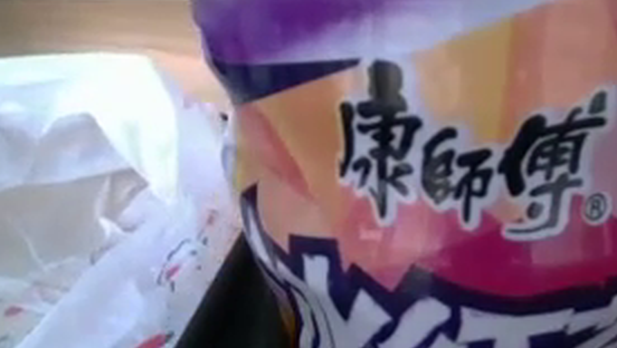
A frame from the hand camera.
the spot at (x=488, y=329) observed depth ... 7.0 centimeters
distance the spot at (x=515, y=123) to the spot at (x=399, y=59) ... 1.1 centimeters
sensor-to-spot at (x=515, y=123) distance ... 6.1 centimeters
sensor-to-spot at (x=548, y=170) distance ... 6.3 centimeters
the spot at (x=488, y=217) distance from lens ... 6.5 centimeters
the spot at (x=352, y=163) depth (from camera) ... 6.7 centimeters
